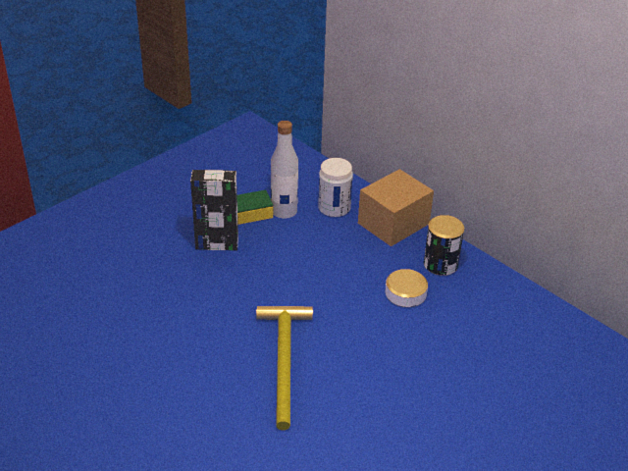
* **depth of the jar seen at column 335, row 187 (metres):** 2.08
* **est. distance the box seen at column 215, row 209 to the can seen at column 444, row 244 (metres):** 0.48
* **direct distance the sponge seen at column 254, row 207–the point at column 225, row 232 (metres):** 0.12
* **camera range to the box seen at column 215, row 209 (metres):** 1.97
